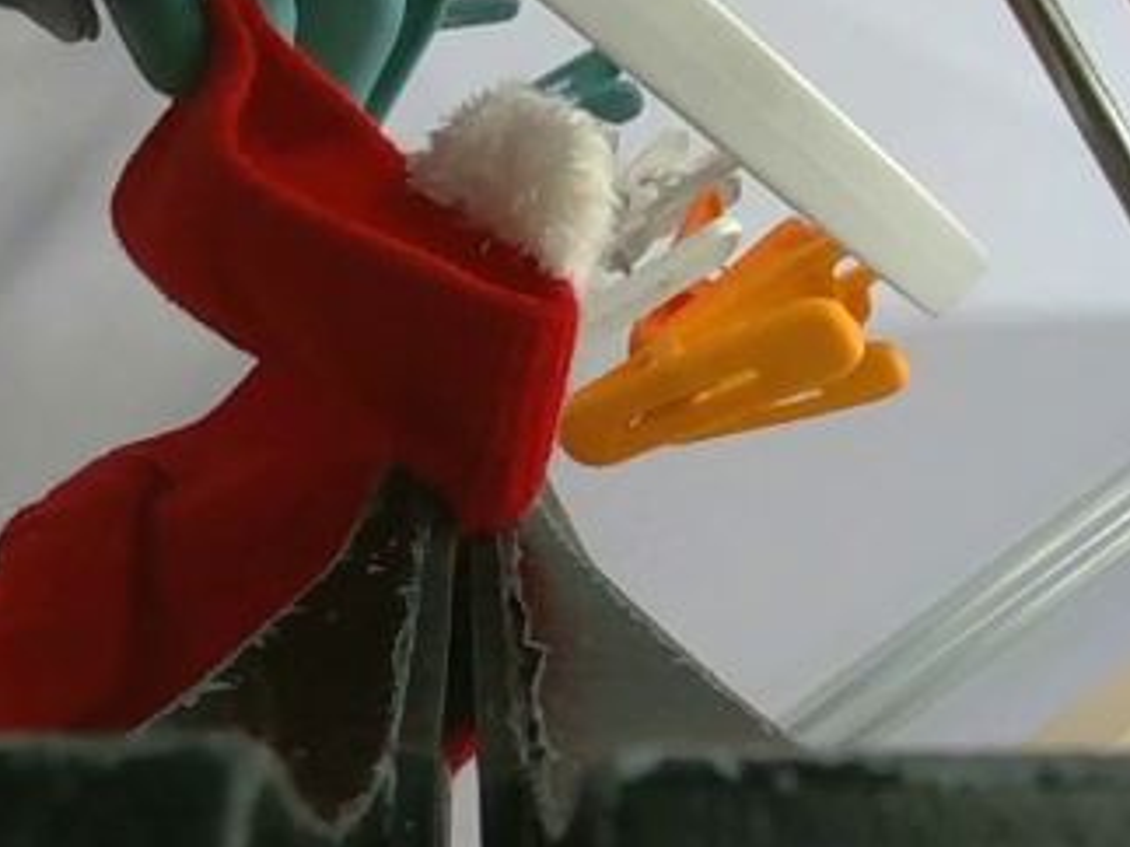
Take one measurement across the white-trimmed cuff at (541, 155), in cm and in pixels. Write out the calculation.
Actual size ≈ 1.3 cm
Edge pixels: (492, 231), (574, 105)
Size in the image = √((574 − 492)² + (231 − 105)²) = 150 px
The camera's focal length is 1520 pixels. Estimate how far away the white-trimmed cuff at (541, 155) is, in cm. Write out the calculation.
Depth = focal length × actual size ÷ size in the image = 1520 × 1.3 ÷ 150 = 13.2 cm
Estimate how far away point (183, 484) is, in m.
0.140
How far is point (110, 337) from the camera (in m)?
0.618
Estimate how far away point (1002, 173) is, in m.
0.746
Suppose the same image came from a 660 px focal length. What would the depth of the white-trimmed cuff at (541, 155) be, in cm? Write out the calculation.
Depth = focal length × actual size ÷ size in the image = 660 × 1.3 ÷ 150 = 5.7 cm
